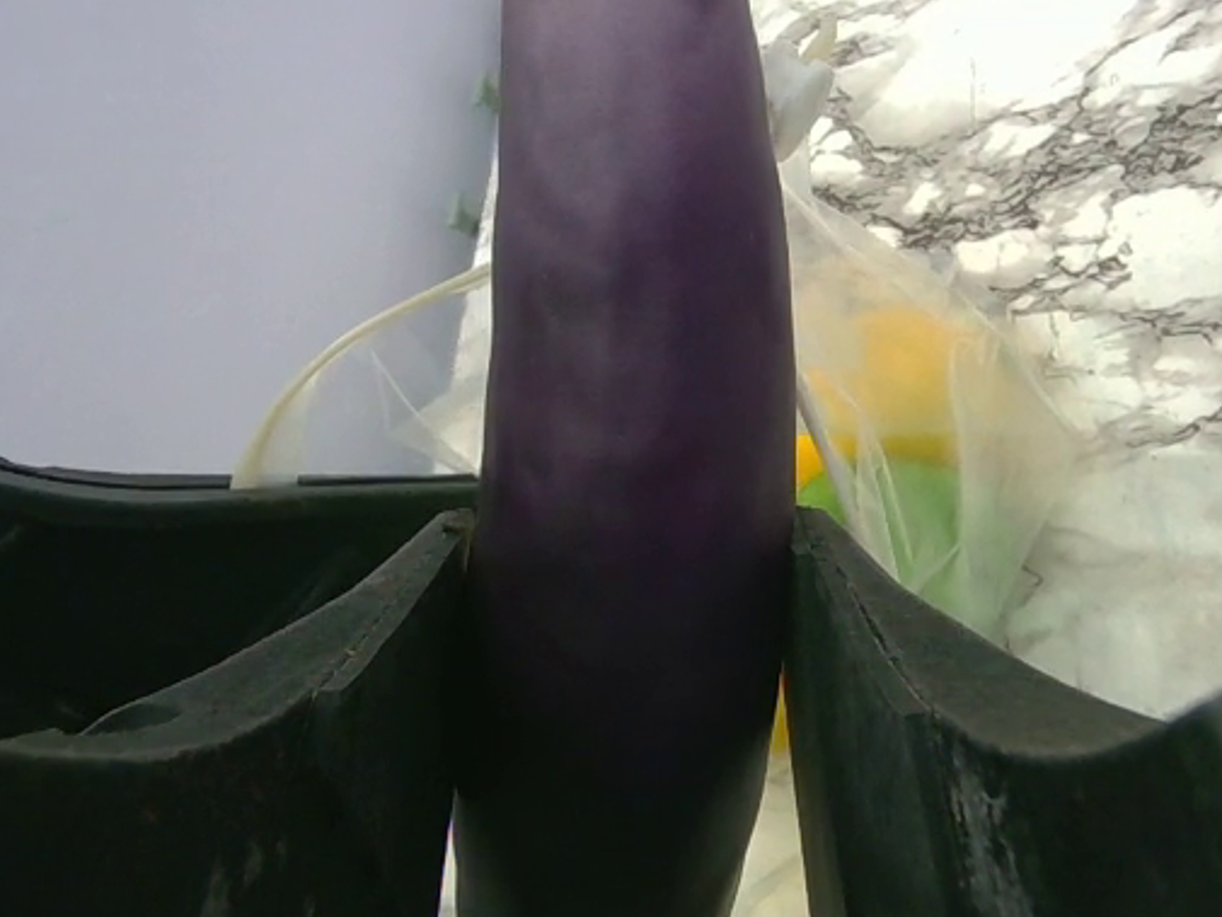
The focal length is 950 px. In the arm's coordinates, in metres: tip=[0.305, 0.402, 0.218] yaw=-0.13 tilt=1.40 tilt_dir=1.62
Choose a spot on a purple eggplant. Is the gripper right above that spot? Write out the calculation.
Purple eggplant: at (632, 528)
Spot straight below the gripper: (1162, 680)
Offset right in the picture ≈ 0.029 m (measured parallel to the ground, though from here the point appears left of the landing spot)
Offset up in the picture ≈ -0.012 m (measured parallel to the ground, though from here the point appears above the landing spot)
Picture right, in the arm's axes = (cos(yaw), sin(yaw)) = (cos(-0.13), sin(-0.13)) = (0.992, -0.130)
Picture up, in the arm's axes = (-sin(yaw), cos(yaw)) = (0.130, 0.992)
Move = offset right × picture right + offset up × picture up = 0.029 × (0.992, -0.130) + (-0.012) × (0.130, 0.992) = (0.027, -0.016) m
New position = tip + move = (0.305, 0.402) + (0.027, -0.016) = (0.332, 0.386) m
Distance to move = √(0.027² + (-0.016)²) = 0.031 m
Lined up (within 0.02 m)? 0.031 ≥ 0.02, so no
